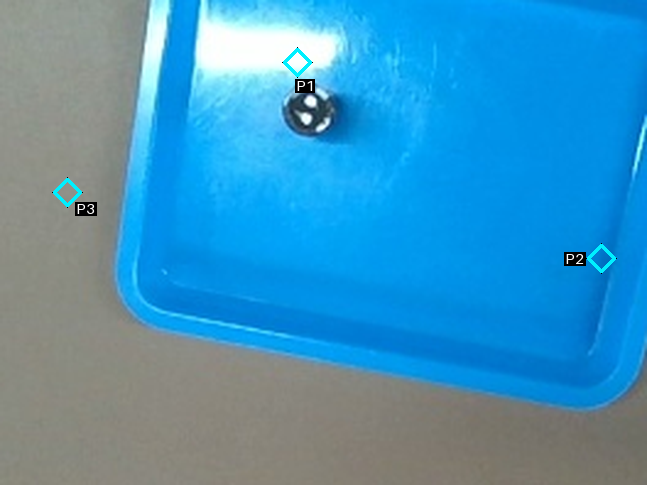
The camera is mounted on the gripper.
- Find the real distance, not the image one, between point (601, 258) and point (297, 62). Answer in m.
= 0.229
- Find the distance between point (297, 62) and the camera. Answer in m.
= 0.607
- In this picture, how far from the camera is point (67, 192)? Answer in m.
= 0.630
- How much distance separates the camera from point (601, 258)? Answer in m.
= 0.602
